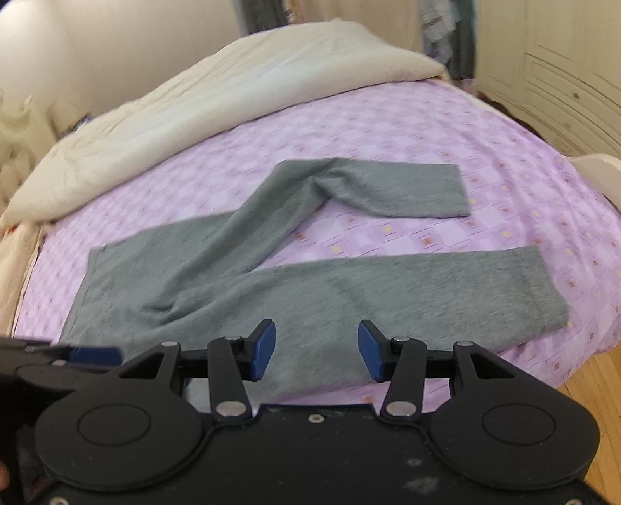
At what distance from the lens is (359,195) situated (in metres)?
0.450

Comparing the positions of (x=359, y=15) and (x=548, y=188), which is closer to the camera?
(x=548, y=188)

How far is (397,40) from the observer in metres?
1.644

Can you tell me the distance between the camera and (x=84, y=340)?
0.347 metres

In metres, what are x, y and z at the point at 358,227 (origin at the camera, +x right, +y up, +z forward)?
(0.061, 0.039, 0.416)

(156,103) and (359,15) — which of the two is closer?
(156,103)

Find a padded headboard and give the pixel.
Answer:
(15, 155)

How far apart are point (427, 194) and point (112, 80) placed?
244.2 cm

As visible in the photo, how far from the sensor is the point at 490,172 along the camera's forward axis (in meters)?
0.442

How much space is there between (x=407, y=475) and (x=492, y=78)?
7.228 feet

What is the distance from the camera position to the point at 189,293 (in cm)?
37.7

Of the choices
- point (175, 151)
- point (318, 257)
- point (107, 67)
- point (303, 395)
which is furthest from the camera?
point (107, 67)

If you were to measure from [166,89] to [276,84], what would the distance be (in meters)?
0.681

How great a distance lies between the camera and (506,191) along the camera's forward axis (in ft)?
1.330

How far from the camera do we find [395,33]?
1599 millimetres

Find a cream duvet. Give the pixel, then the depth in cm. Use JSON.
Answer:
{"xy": [232, 89], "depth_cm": 77.6}

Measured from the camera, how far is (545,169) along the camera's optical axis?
0.421 m

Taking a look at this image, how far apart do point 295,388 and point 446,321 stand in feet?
0.600

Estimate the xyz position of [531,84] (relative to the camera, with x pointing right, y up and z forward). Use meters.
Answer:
(1.268, 0.999, 1.127)
